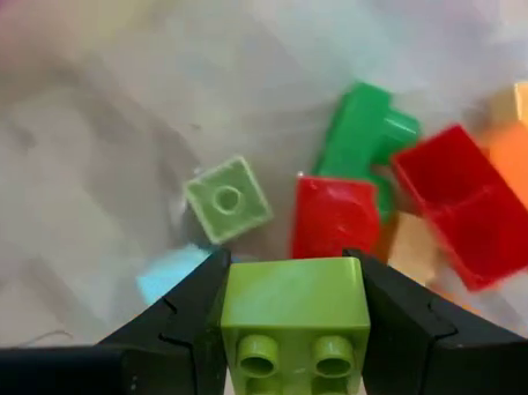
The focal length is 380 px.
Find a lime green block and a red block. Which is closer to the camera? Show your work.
Lime green block: pixel (296, 315), depth ≈ 7.9 cm
Red block: pixel (491, 236), depth ≈ 15.2 cm
Compare the depths: 7.9 < 15.2
Closer to the camera: lime green block
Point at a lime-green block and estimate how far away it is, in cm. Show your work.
Position in the image: (227, 198)
Endpoints: (197, 217), (258, 185)
Size in the image = √((258 − 197)² + (217 − 185)²) = 69 px
Physical size ≈ 3.2 cm
Depth = focal length × physical size / size in the image = 380 × 3.2 / 69 = 17.6 cm
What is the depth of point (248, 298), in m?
0.08
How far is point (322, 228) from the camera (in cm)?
15.0
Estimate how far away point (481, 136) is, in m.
0.20
